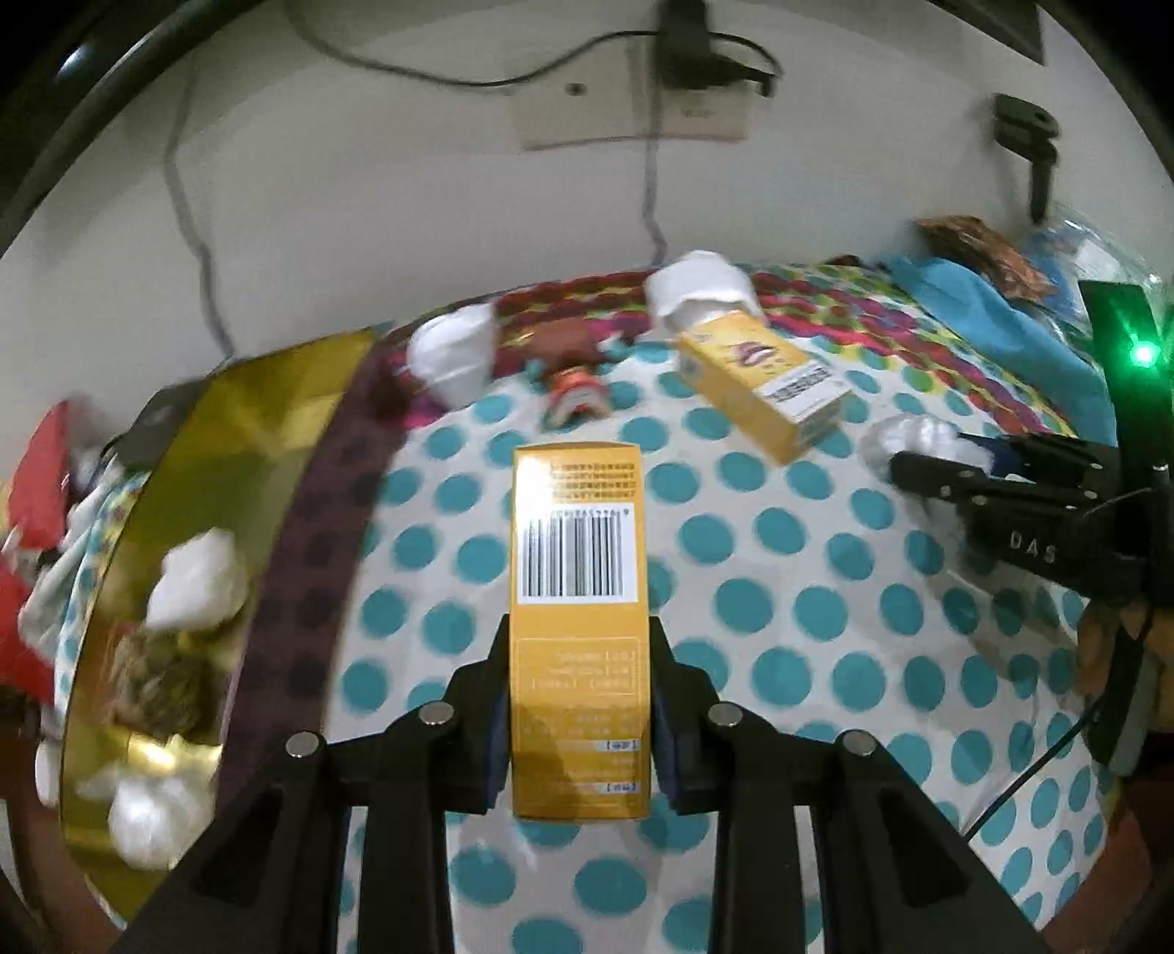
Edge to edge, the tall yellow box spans 29 mm.
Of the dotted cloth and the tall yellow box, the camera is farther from the dotted cloth.
